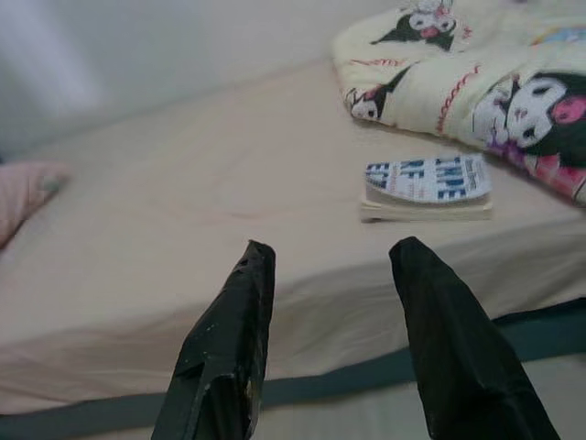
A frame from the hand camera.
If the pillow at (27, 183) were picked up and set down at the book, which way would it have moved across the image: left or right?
right
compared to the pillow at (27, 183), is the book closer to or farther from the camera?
closer
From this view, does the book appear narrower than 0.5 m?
yep
